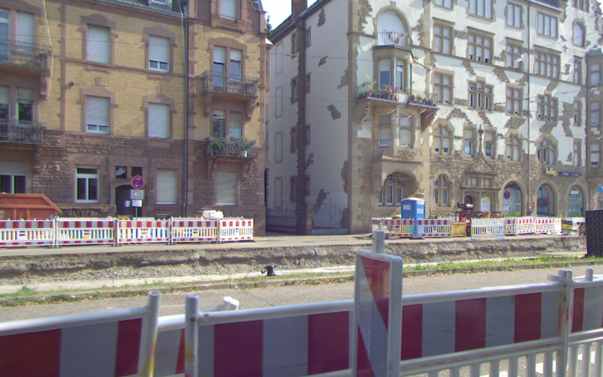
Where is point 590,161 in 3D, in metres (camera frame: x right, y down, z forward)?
(26.73, -2.40, 43.68)

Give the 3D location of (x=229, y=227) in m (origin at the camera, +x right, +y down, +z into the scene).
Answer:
(-3.78, 1.96, 26.38)

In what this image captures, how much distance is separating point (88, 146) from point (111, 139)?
112 centimetres

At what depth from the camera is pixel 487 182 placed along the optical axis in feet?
125

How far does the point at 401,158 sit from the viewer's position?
107 feet

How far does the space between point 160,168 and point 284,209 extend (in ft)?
47.4

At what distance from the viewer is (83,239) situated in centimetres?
2041

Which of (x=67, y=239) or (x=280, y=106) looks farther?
(x=280, y=106)

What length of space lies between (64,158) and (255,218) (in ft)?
33.4

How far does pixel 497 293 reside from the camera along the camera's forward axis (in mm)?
7624

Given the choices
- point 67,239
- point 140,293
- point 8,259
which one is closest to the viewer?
point 140,293

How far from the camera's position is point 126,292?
25.2ft

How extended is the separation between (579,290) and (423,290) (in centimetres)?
530

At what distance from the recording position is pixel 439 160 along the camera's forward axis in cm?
3591

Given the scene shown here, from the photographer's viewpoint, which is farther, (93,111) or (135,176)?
(93,111)

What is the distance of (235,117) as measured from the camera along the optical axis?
29.1 m

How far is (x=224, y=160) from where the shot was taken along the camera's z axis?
28379 millimetres

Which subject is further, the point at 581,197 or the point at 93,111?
the point at 581,197

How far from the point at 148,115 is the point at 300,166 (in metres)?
13.8

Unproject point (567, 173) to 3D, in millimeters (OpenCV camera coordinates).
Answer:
(23990, -1273, 42721)

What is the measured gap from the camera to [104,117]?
26189 millimetres

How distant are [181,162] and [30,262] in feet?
45.9

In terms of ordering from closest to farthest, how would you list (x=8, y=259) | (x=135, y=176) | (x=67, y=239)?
(x=8, y=259) → (x=67, y=239) → (x=135, y=176)
